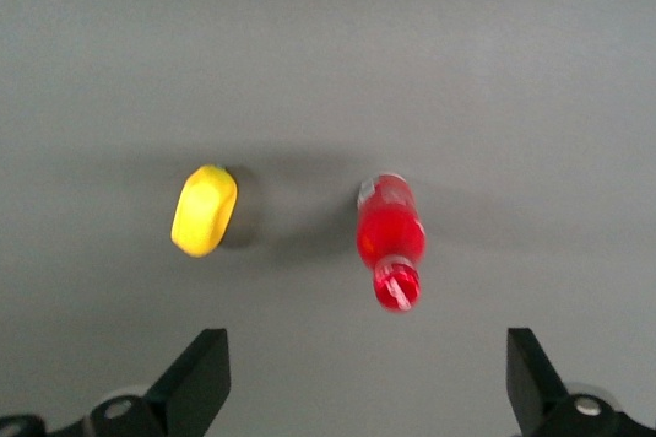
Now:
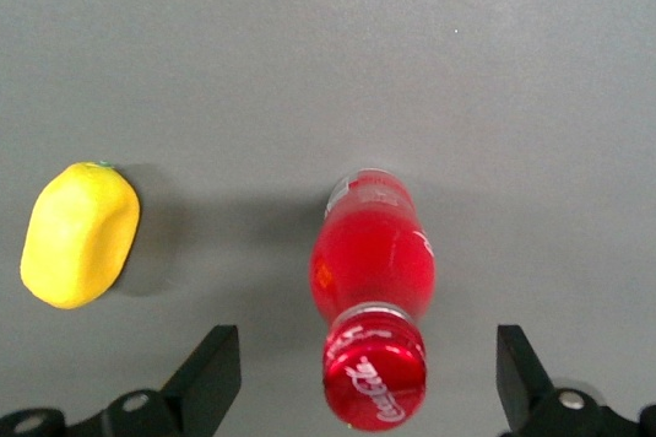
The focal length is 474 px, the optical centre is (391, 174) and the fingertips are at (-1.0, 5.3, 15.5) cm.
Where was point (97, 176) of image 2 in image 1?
[218, 175]
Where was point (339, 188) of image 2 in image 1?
[366, 186]
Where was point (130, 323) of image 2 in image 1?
[228, 268]
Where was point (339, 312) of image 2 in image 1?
[377, 262]
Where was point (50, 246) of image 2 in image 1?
[192, 219]
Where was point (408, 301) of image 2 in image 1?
[412, 257]
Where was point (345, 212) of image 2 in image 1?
[375, 209]
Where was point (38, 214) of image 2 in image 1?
[185, 199]
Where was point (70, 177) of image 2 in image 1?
[203, 176]
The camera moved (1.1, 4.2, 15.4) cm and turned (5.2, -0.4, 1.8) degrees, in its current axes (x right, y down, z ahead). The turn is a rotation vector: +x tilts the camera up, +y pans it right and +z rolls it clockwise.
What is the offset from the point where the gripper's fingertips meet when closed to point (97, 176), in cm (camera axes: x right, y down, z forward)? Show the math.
In image 1: (218, 175)
Lens distortion: small
With the camera's turn undone = (218, 175) rotated by (-5.2, 0.4, -1.8) degrees = (222, 223)
Parallax in x = 222 - 97 = 125 px
Pixels from centre = 222 - 391 = -169 px
Depth = (focal length * move right - pixels from centre * move ahead) / parallax = (474 * 1.1 - (-169) * 15.4) / 125 = (521.4 - (-2602.6)) / 125 = 3124 / 125 = 25.0 cm
Right of the camera ≈ -15.7 cm
Down from the camera ≈ 0.1 cm
From the fingertips = (right, down, depth) - fingertips = (-15.7, 0.1, 25.0) - (-1.0, 5.3, 15.5) = (-14.7, -5.2, 9.5) cm
Between the fingers? no
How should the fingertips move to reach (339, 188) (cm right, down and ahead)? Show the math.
In image 1: (366, 186)
Lens distortion: small
With the camera's turn undone = (366, 186) rotated by (-5.2, 0.4, -1.8) degrees = (370, 230)
Parallax in y = 230 - 188 = 42 px
Pixels from centre = 230 - 174 = 56 px
Depth = (focal length * move down - pixels from centre * move ahead) / parallax = (474 * 4.2 - 56 * 15.4) / 42 = (1990.8 - 862.4) / 42 = 1128.4 / 42 = 26.9 cm
Right of the camera = (x - centre x) * depth / focal length = (339 - 391) * 26.9 / 474 = -3.0 cm
Down from the camera = (y - centre y) * depth / focal length = (188 - 174) * 26.9 / 474 = 0.8 cm
From the fingertips = (right, down, depth) - fingertips = (-3.0, 0.8, 26.9) - (-1.0, 5.3, 15.5) = (-2.0, -4.5, 11.4) cm
Between the fingers? no
